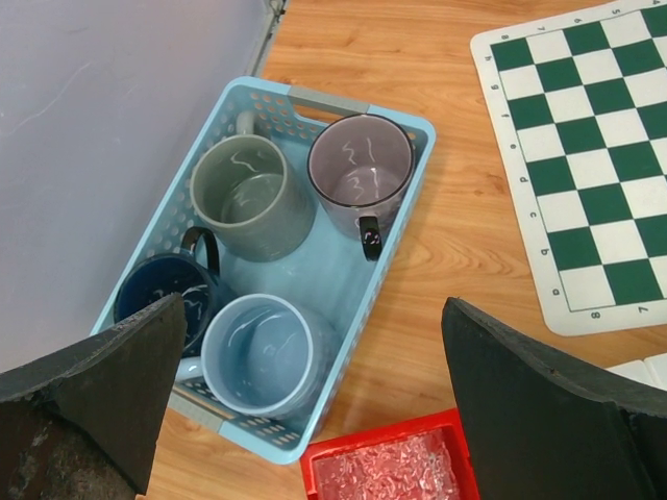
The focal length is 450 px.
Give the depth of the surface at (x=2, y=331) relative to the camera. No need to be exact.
Approx. 339 millimeters.
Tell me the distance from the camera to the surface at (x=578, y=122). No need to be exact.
Approx. 445 millimeters.
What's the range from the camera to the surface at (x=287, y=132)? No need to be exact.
Approx. 476 millimeters.
